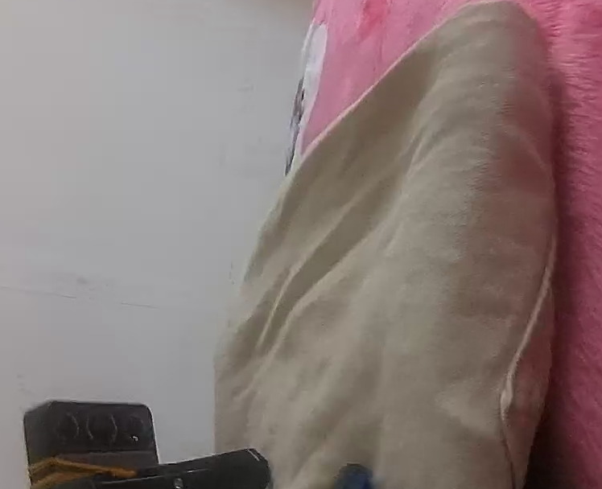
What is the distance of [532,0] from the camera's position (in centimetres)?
14.6

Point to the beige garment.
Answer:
(414,281)

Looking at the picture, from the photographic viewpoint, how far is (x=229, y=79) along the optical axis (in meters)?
1.328

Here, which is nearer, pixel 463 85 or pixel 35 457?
pixel 463 85

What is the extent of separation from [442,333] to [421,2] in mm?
181

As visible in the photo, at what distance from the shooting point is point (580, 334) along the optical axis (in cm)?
10.3

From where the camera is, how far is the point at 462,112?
0.126m

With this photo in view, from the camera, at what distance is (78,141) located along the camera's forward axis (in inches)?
47.79

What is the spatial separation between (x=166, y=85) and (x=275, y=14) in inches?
12.49

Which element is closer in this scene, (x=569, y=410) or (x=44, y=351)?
(x=569, y=410)

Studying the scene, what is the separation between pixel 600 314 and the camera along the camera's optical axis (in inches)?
4.00

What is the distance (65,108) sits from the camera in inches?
47.86

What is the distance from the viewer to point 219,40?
1338 mm

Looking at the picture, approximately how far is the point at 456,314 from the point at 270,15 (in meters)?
1.393

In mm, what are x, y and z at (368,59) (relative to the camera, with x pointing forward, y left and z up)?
(302, -32, 97)

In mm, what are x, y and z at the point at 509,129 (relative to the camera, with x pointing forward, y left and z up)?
(118, -42, 25)

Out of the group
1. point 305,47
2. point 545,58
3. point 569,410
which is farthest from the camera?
point 305,47
